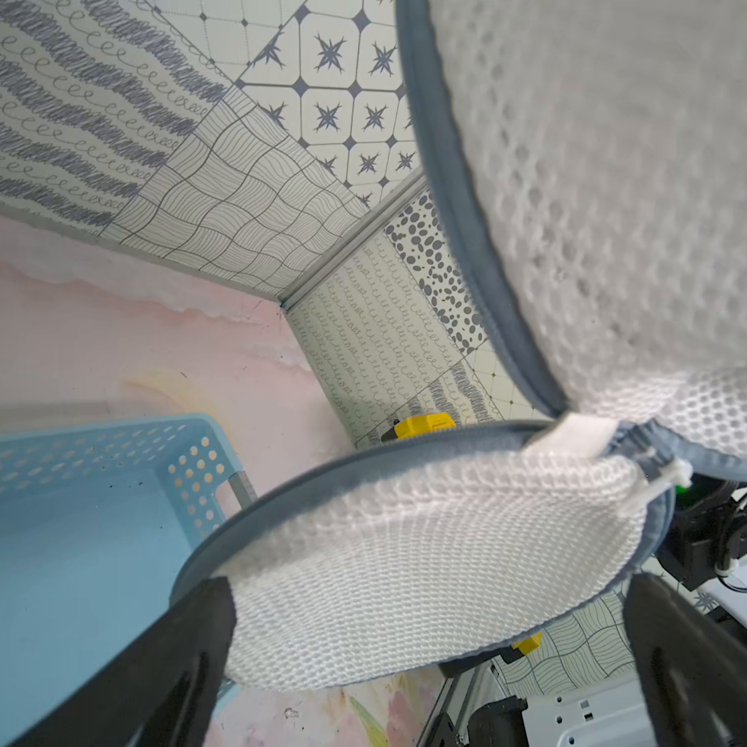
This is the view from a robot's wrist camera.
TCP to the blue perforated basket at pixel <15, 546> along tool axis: 15cm
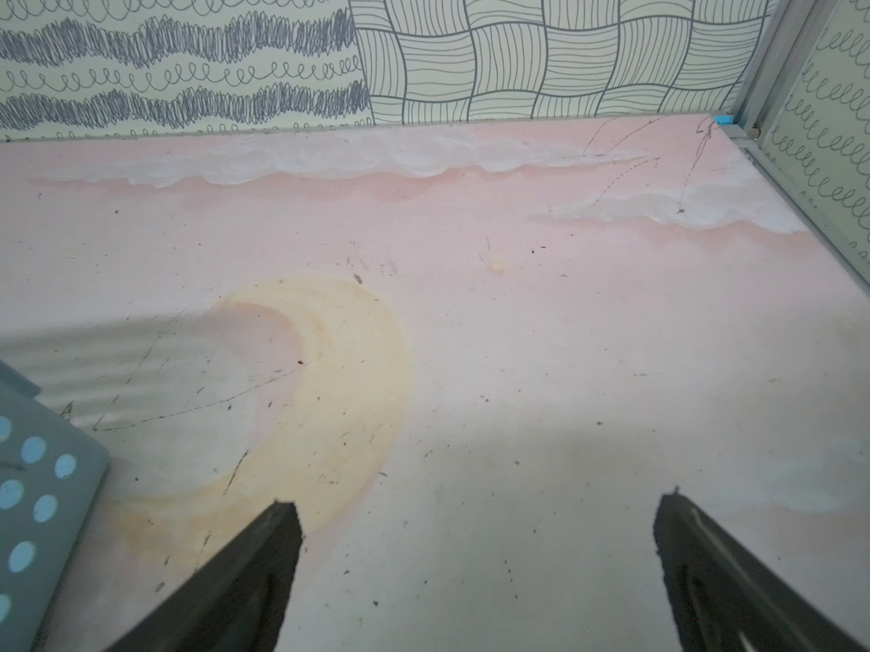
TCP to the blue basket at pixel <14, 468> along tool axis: 3cm
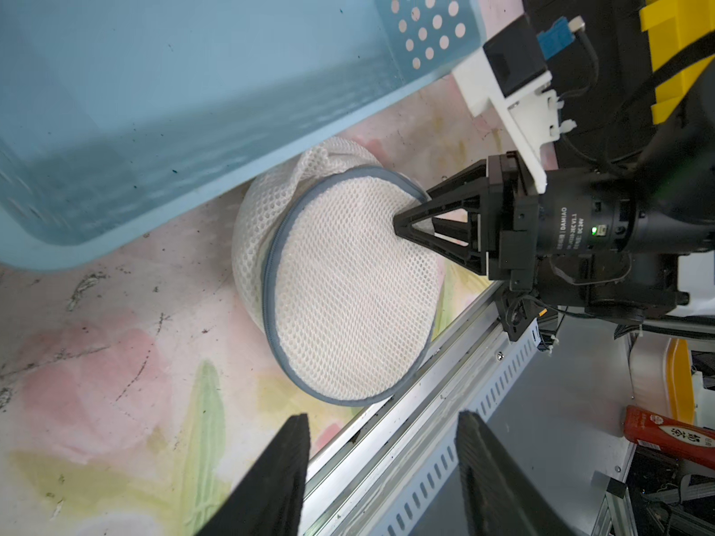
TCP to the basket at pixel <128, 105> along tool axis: 12cm
